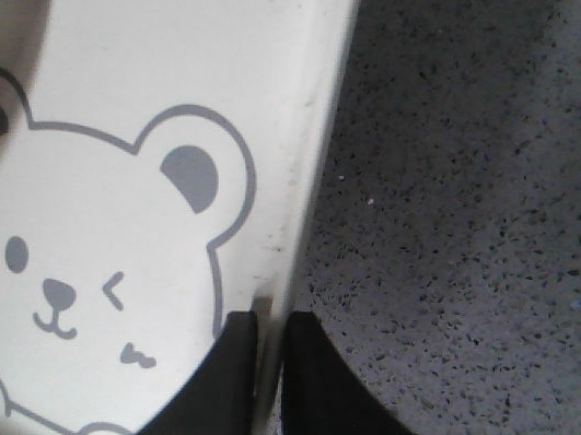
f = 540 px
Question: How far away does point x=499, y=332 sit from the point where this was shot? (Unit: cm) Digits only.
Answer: 19.7

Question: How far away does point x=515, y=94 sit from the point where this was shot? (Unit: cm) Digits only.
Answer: 20.5

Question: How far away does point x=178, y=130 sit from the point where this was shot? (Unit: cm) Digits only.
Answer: 13.5

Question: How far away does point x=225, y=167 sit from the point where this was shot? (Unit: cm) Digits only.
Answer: 13.1

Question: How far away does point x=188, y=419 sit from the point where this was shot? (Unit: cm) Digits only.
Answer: 7.4

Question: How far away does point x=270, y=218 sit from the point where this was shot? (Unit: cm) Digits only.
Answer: 12.8

